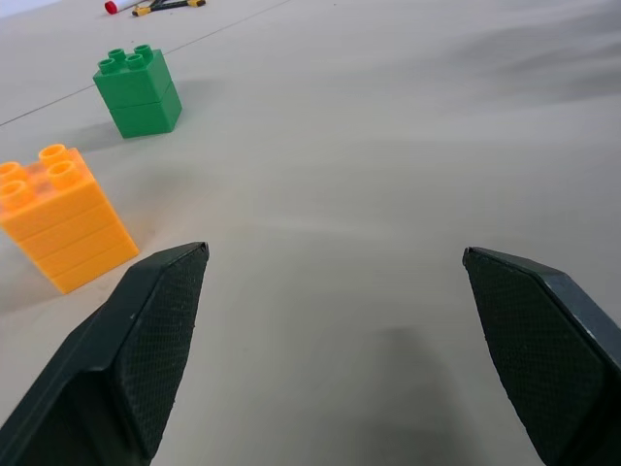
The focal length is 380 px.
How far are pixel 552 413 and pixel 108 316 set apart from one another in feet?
0.256

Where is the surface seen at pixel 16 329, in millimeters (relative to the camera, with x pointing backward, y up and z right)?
(-143, -36, -112)

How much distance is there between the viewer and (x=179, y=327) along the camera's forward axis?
0.078 metres

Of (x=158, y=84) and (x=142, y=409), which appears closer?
(x=142, y=409)

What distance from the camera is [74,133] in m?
0.261

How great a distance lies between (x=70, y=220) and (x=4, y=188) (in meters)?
0.024

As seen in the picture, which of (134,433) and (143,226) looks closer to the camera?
(134,433)

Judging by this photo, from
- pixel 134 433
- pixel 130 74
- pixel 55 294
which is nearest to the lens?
pixel 134 433

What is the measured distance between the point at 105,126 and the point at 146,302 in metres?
0.244

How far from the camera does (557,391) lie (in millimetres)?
65

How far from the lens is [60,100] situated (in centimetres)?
30.9

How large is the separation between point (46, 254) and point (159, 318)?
0.332 ft

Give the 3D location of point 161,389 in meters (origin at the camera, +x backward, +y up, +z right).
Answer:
(-0.069, -0.028, -0.027)

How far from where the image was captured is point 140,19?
0.501 m

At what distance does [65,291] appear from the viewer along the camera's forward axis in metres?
0.152

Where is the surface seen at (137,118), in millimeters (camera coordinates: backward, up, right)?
(-233, 71, -107)

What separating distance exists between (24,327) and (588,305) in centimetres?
17.7

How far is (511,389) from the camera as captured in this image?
0.254 ft

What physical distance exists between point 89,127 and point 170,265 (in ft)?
0.788

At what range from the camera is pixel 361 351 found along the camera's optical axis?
10.9 cm

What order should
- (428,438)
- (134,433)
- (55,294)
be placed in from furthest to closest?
1. (55,294)
2. (428,438)
3. (134,433)

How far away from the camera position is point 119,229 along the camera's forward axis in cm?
15.1
